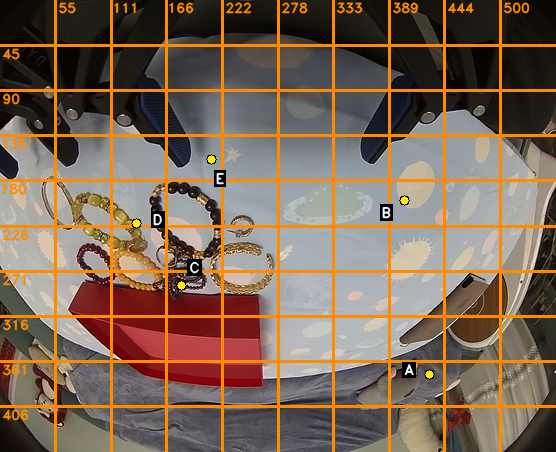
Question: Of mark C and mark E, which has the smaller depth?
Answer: mark E

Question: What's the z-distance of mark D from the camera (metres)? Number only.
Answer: 0.151

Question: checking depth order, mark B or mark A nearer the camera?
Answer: mark B

